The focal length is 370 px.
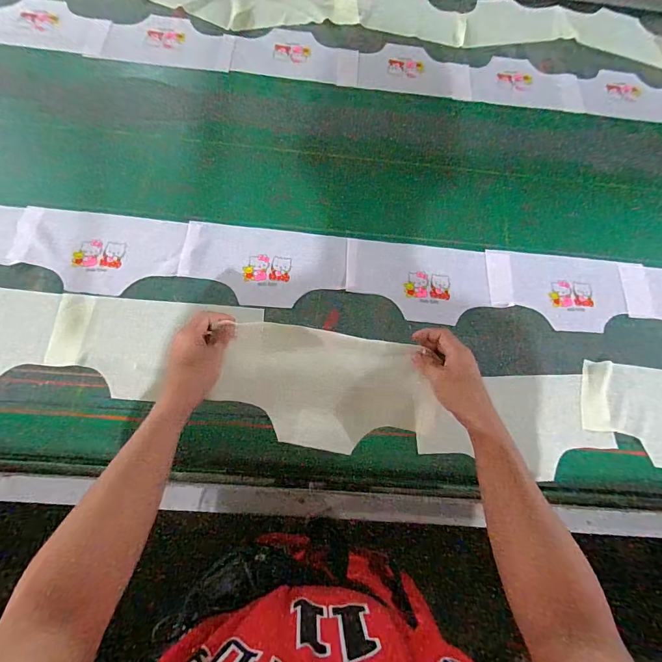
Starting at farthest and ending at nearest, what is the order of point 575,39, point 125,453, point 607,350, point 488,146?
point 575,39 → point 488,146 → point 607,350 → point 125,453

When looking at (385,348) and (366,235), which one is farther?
(366,235)

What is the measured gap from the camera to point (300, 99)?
0.866 metres

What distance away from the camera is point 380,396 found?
518 mm

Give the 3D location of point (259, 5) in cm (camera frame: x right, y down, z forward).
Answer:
(-17.2, -78.4, 90.2)

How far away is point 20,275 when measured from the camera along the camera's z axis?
0.630 metres

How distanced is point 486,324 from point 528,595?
402 mm

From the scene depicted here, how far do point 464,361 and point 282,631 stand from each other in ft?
1.130

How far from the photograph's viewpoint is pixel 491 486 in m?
0.431

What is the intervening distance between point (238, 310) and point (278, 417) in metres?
0.215

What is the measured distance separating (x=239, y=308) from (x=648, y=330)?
714mm

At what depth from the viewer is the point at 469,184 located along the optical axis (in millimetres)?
852

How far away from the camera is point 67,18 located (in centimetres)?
86.2

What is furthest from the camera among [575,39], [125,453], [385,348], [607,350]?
[575,39]

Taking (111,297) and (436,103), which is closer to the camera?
(111,297)

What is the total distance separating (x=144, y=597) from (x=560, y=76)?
1.283 meters

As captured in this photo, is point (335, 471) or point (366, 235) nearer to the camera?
point (335, 471)

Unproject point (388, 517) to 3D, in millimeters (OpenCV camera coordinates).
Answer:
(87, 281, 565)

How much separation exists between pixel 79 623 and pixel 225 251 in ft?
1.732

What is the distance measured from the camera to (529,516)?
1.283 ft

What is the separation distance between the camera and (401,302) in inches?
26.10

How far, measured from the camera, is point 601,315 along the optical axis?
674 mm

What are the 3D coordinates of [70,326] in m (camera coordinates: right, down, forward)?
(-0.420, -0.008, 0.604)
